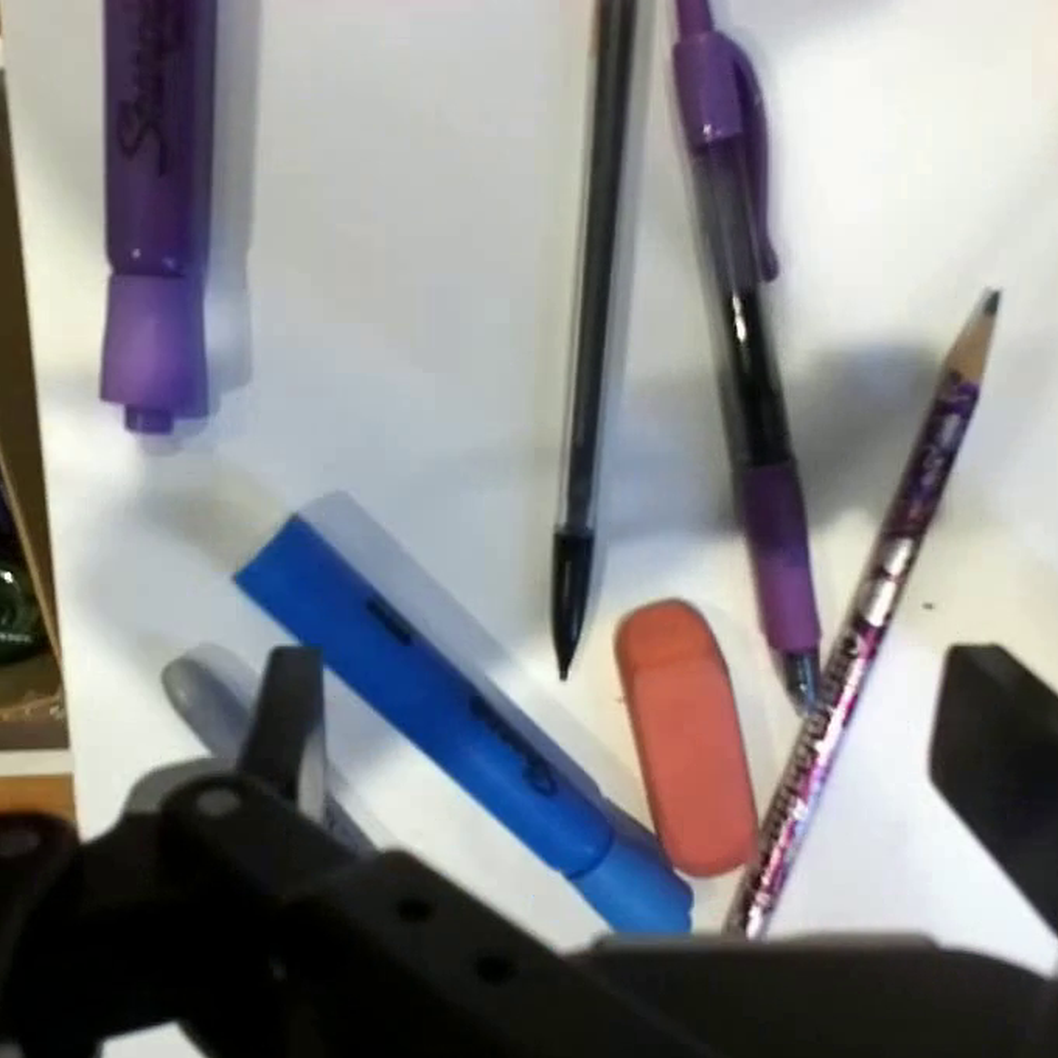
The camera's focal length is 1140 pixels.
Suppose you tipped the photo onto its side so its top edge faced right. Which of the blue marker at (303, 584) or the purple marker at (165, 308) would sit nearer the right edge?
the purple marker

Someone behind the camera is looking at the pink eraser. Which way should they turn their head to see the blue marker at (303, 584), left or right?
left

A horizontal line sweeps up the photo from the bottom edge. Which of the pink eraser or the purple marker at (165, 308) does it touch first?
the pink eraser

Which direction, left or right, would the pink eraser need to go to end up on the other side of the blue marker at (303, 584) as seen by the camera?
left

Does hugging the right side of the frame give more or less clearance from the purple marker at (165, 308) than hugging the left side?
more

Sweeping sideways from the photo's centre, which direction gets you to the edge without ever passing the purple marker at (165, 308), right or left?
right

